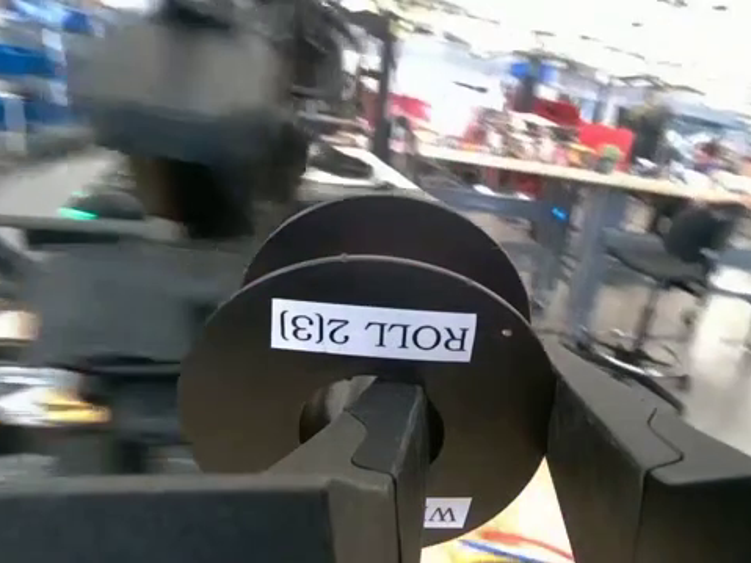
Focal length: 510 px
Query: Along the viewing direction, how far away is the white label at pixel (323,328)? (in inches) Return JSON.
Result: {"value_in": 3.4}
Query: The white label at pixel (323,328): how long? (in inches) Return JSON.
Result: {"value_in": 1.4}
